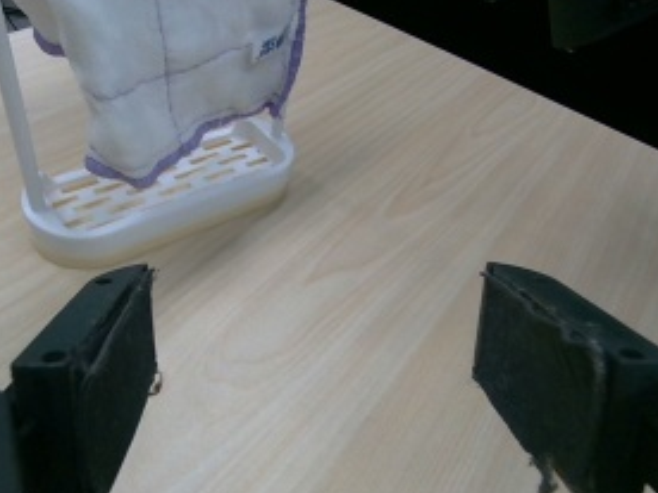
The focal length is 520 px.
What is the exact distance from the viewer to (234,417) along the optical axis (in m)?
0.228

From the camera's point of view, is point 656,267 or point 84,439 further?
point 656,267

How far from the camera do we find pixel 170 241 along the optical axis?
0.286 meters

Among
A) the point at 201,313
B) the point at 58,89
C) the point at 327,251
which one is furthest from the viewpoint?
the point at 58,89

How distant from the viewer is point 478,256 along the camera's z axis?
344 mm

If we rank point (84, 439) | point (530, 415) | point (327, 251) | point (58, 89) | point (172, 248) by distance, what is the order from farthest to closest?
1. point (58, 89)
2. point (327, 251)
3. point (172, 248)
4. point (530, 415)
5. point (84, 439)

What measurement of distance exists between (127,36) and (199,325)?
138mm

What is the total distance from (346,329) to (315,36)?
349 millimetres

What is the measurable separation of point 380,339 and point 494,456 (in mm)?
77

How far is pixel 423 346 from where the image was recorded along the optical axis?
0.283 metres

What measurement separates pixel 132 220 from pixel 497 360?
0.216 meters

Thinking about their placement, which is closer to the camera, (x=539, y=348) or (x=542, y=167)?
(x=539, y=348)

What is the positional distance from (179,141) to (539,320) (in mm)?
194

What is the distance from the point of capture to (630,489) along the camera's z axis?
0.243 ft

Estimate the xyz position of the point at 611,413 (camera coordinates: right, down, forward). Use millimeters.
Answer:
(37, 22, 71)

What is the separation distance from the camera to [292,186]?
0.350 meters

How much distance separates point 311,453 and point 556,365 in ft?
0.556

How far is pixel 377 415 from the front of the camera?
0.813ft

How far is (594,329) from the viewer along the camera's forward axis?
3.02 inches

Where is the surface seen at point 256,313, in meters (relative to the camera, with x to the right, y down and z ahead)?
(-0.039, 0.035, 0.271)

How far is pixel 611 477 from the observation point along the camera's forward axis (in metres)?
0.074

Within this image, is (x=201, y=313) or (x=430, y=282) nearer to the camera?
(x=201, y=313)

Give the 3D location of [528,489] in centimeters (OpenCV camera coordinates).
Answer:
(9.0, 11.0, 24.1)
